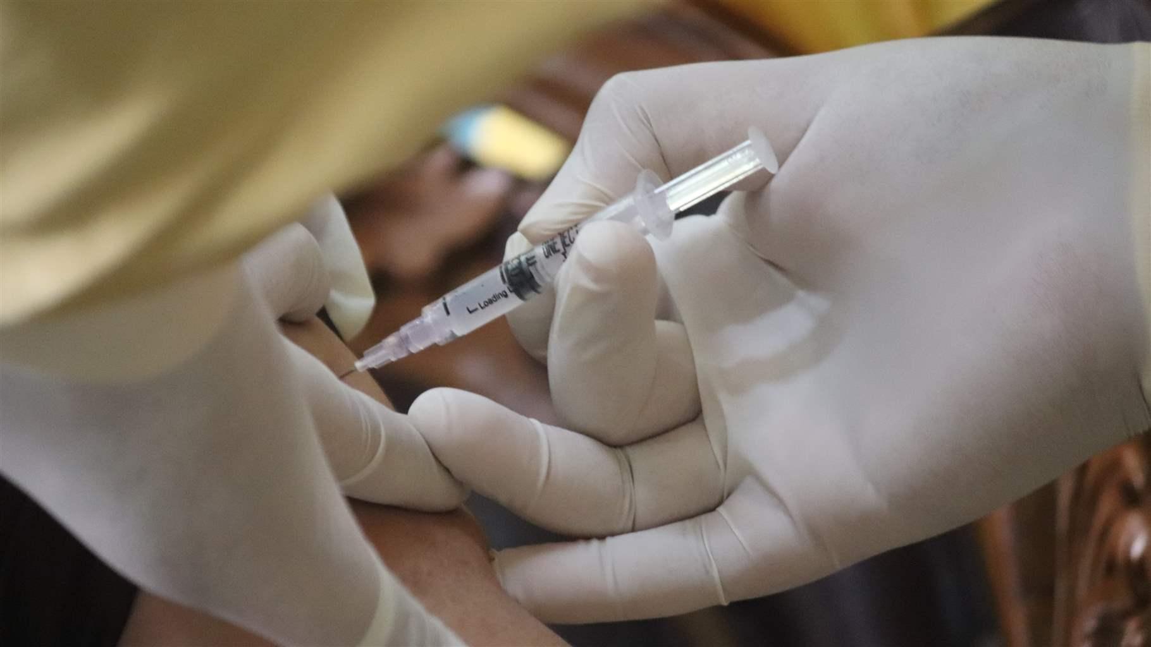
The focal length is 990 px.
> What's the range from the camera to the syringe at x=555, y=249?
189 mm
